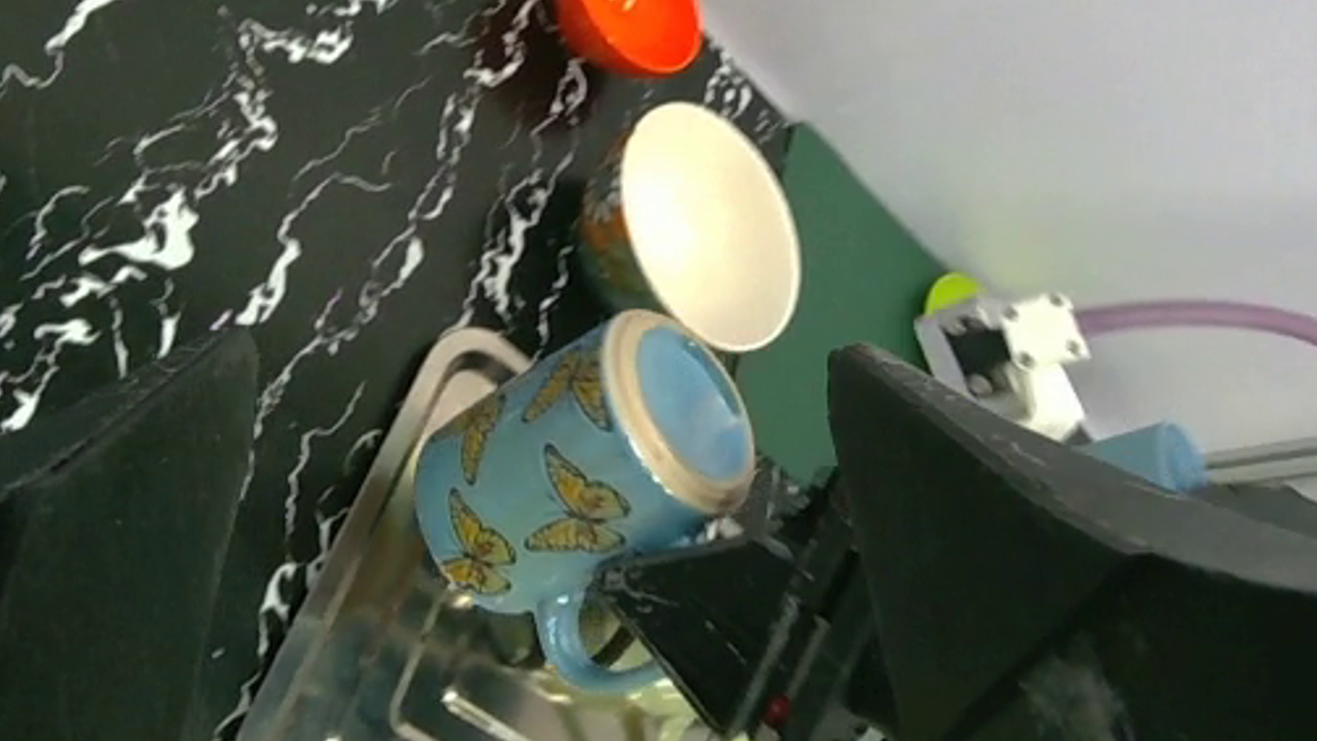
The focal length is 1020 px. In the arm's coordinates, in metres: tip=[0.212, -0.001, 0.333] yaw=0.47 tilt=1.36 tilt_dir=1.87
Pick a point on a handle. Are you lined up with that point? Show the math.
Handle: at (561, 616)
Where the gripper would land if it went straight down: (5, 566)
Offset right in the image ~ 0.173 m
Offset up in the image ~ -0.014 m
Image right, in the arm's axes = (cos(yaw), sin(yaw)) = (cos(0.47), sin(0.47)) = (0.892, 0.453)
Image up, in the arm's axes = (-sin(yaw), cos(yaw)) = (-0.453, 0.892)
Move = offset right * image right + offset up * image up = 0.173 * (0.892, 0.453) + (-0.014) * (-0.453, 0.892) = (0.161, 0.066) m
Target = tip + move = (0.212, -0.001) + (0.161, 0.066) = (0.373, 0.065) m
Length of the move = sqrt(0.161**2 + 0.066**2) = 0.174 m
Lined up (within 0.02 m)? 0.174 >= 0.02, so no
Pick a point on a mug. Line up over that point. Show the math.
Mug: at (600, 459)
Where the gripper would land if it went straight down: (5, 566)
Offset right in the image ~ 0.145 m
Offset up in the image ~ 0.033 m
Image right, in the arm's axes = (cos(yaw), sin(yaw)) = (cos(0.47), sin(0.47)) = (0.892, 0.453)
Image up, in the arm's axes = (-sin(yaw), cos(yaw)) = (-0.453, 0.892)
Move = offset right * image right + offset up * image up = 0.145 * (0.892, 0.453) + 0.033 * (-0.453, 0.892) = (0.114, 0.095) m
Target = tip + move = (0.212, -0.001) + (0.114, 0.095) = (0.326, 0.094) m
Length of the move = sqrt(0.114**2 + 0.095**2) = 0.148 m
Lined up before moving (within 0.02 m)? 0.148 >= 0.02, so no
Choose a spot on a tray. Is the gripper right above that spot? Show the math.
Tray: at (386, 737)
Where the gripper would land if it went straight down: (5, 566)
Offset right in the image ~ 0.170 m
Offset up in the image ~ -0.059 m
Image right, in the arm's axes = (cos(yaw), sin(yaw)) = (cos(0.47), sin(0.47)) = (0.892, 0.453)
Image up, in the arm's axes = (-sin(yaw), cos(yaw)) = (-0.453, 0.892)
Move = offset right * image right + offset up * image up = 0.170 * (0.892, 0.453) + (-0.059) * (-0.453, 0.892) = (0.178, 0.024) m
Target = tip + move = (0.212, -0.001) + (0.178, 0.024) = (0.390, 0.023) m
Length of the move = sqrt(0.178**2 + 0.024**2) = 0.180 m
Lined up (within 0.02 m)? 0.180 >= 0.02, so no
